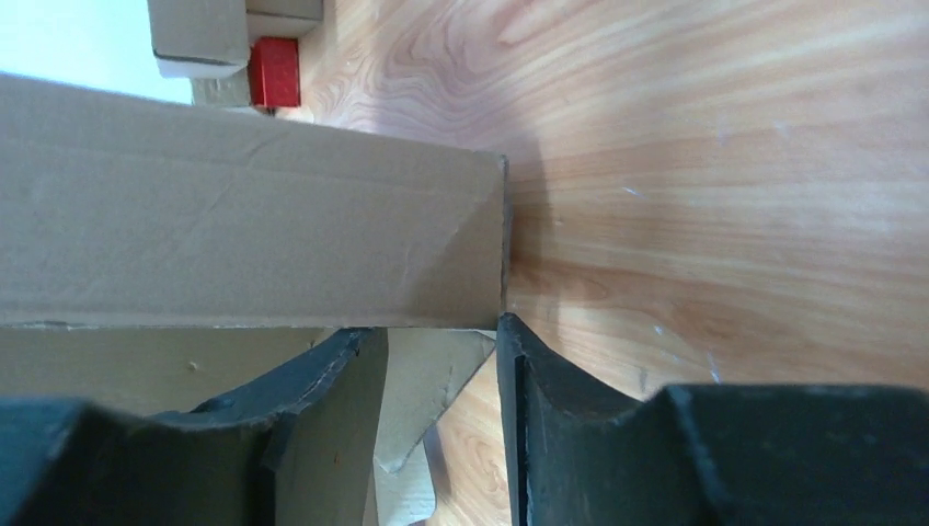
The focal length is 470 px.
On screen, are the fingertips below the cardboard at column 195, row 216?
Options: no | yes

yes

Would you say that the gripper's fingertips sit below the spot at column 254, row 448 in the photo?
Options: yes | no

no

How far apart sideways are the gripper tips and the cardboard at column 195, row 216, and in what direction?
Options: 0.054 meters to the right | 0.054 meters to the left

0.054 meters to the left

